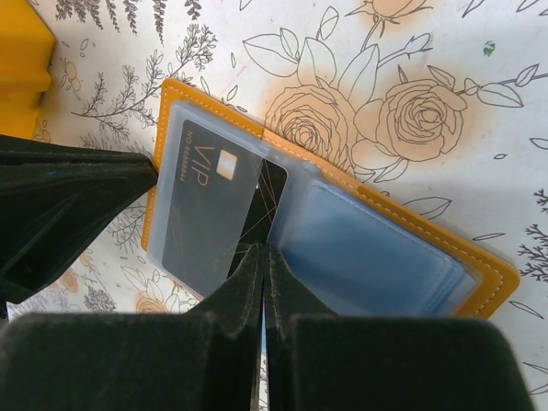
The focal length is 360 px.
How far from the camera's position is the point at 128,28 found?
0.171 meters

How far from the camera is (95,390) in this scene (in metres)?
0.030

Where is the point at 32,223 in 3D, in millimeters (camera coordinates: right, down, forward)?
(-106, 8, 155)

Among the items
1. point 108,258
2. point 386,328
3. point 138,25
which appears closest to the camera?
point 386,328

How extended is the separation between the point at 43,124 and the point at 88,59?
0.075 metres

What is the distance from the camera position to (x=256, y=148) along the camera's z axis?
0.145 metres

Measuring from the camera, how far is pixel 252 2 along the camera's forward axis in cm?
13.3

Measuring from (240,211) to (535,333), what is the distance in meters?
0.113

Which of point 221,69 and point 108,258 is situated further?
point 108,258

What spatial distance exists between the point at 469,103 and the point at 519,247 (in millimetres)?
47

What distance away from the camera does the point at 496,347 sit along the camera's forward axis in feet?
0.107

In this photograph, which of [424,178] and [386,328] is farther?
[424,178]

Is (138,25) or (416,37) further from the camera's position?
(138,25)

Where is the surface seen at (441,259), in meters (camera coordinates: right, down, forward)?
(0.054, 0.018, 0.117)

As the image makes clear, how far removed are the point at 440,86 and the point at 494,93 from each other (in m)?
0.015

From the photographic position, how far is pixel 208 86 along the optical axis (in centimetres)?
15.6

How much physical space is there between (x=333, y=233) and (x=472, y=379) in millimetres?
103

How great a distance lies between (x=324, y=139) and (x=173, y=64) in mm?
80

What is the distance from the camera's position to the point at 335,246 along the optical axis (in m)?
0.135

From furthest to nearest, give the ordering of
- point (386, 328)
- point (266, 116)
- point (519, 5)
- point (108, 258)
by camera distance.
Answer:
point (108, 258) → point (266, 116) → point (519, 5) → point (386, 328)

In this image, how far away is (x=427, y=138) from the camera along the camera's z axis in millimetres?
117

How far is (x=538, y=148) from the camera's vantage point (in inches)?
4.02

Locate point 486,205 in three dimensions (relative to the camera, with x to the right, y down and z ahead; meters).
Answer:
(0.067, 0.000, 0.113)
